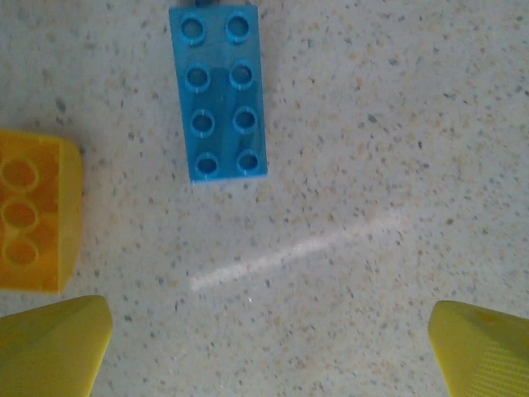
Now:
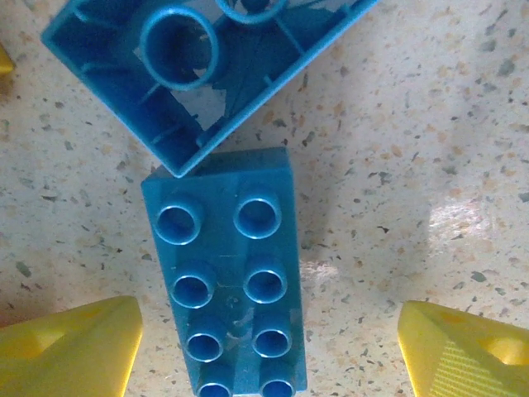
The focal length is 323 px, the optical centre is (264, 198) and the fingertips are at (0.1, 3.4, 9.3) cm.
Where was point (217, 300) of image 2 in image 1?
[211, 93]
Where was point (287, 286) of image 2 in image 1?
[254, 76]
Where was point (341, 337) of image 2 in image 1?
[289, 166]
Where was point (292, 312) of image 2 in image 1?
[258, 97]
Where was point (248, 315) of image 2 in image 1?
[231, 102]
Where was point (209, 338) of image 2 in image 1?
[206, 118]
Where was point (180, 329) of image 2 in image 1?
[186, 114]
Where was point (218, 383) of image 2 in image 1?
[210, 154]
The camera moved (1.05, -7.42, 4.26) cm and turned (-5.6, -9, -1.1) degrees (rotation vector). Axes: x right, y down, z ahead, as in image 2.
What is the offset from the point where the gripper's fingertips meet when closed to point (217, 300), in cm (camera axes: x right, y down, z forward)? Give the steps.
Match in image 1: (211, 93)
Lens distortion: small
With the camera's turn undone = (211, 93) rotated by (5.6, 9, 1.1) degrees = (264, 58)
Disparity in y = 58 - 300 = -242 px
Pixels from centre = 58 - 198 = -140 px
Depth = (focal length * move down - pixels from centre * move ahead) / disparity = (323 * (-7.42) - (-140) * 4.26) / (-242) = (-2396.66 - (-596.4)) / (-242) = -1800.26 / (-242) = 7.4 cm
Right of the camera = (x - centre x) * depth / focal length = (217 - 264) * 7.4 / 323 = -1.1 cm
Down from the camera = (y - centre y) * depth / focal length = (300 - 198) * 7.4 / 323 = 2.3 cm
From the fingertips = (right, down, depth) - fingertips = (-1.1, 2.3, 7.4) - (0.1, 3.4, 9.3) = (-1.2, -1.1, -1.9) cm
Would the fingertips close on that exact spot? no
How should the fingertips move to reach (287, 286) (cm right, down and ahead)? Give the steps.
Match in image 1: (254, 76)
Lens distortion: small
With the camera's turn undone = (254, 76) rotated by (5.6, 9, 1.1) degrees = (308, 37)
Disparity in y = 37 - 286 = -249 px
Pixels from centre = 37 - 198 = -161 px
Depth = (focal length * move down - pixels from centre * move ahead) / disparity = (323 * (-7.42) - (-161) * 4.26) / (-249) = (-2396.66 - (-685.86)) / (-249) = -1710.8 / (-249) = 6.9 cm
Right of the camera = (x - centre x) * depth / focal length = (287 - 264) * 6.9 / 323 = 0.5 cm
Down from the camera = (y - centre y) * depth / focal length = (286 - 198) * 6.9 / 323 = 1.9 cm
From the fingertips = (right, down, depth) - fingertips = (0.5, 1.9, 6.9) - (0.1, 3.4, 9.3) = (0.4, -1.5, -2.4) cm
Would the fingertips close on that exact spot? no
